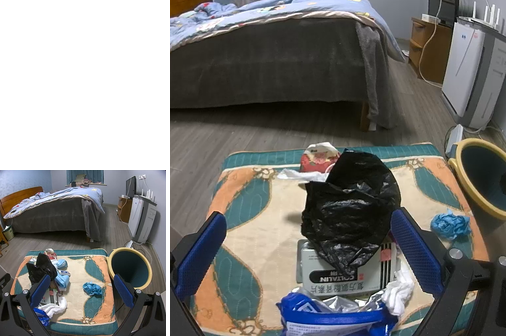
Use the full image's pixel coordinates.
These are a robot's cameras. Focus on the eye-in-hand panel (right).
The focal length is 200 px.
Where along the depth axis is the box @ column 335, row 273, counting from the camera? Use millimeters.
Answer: 243 mm
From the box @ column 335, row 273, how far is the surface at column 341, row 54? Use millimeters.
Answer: 705 mm
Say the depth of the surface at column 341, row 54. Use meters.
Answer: 0.672 m
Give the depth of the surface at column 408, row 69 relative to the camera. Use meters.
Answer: 1.630 m
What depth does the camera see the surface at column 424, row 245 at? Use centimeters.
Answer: 7.9 cm
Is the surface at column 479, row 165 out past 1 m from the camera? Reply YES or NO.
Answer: NO
